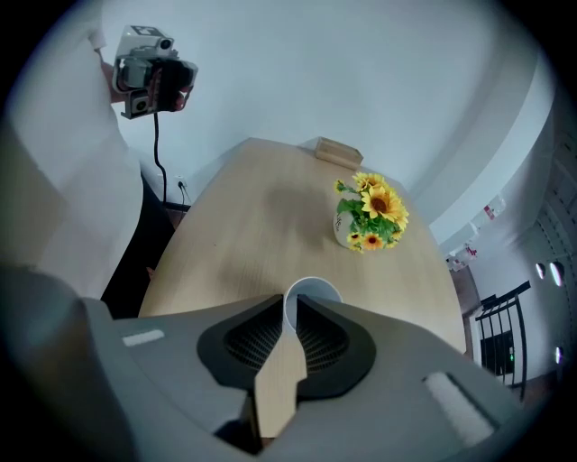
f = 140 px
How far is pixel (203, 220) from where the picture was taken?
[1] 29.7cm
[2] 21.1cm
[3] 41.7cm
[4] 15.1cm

1

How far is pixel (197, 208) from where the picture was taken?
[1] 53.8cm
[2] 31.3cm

2

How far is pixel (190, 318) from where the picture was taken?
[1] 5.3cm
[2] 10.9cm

1

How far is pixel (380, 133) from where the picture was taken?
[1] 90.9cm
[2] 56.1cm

2

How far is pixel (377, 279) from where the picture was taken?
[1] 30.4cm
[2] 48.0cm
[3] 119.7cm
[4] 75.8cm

1

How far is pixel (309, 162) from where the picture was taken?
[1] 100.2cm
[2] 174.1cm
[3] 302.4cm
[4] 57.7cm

4

